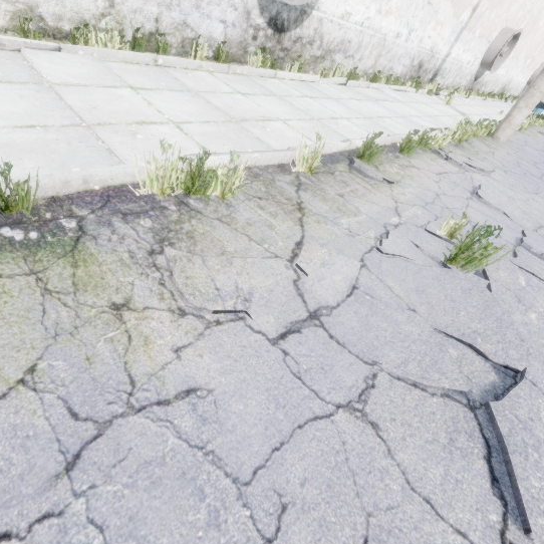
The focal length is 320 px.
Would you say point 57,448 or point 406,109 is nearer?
point 57,448

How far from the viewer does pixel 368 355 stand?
7.05ft

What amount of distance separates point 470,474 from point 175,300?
187cm

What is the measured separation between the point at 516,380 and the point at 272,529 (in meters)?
2.12

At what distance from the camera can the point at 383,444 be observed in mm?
1777

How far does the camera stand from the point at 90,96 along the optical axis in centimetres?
348

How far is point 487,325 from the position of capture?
2.75m

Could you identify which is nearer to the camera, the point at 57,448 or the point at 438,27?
the point at 57,448

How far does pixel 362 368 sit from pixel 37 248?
2124 mm

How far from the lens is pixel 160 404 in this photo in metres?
1.51

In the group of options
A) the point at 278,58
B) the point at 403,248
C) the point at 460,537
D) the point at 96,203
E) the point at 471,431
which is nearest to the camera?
the point at 460,537

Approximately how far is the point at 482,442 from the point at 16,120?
4.28 m

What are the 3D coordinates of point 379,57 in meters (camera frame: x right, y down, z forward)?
(3.62, -7.27, 10.64)

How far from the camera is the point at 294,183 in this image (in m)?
3.60

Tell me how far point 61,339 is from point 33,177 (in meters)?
1.25

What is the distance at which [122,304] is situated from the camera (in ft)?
5.91

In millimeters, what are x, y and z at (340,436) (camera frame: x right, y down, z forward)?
(346, 833, 1723)

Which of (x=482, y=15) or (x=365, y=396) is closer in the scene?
(x=365, y=396)

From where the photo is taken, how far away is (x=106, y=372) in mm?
1524

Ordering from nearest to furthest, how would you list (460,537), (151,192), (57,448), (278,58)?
(57,448) < (460,537) < (151,192) < (278,58)

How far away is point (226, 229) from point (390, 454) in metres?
1.83

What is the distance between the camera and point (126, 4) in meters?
4.72

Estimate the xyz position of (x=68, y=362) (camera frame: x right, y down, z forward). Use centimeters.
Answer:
(-96, 42, 149)
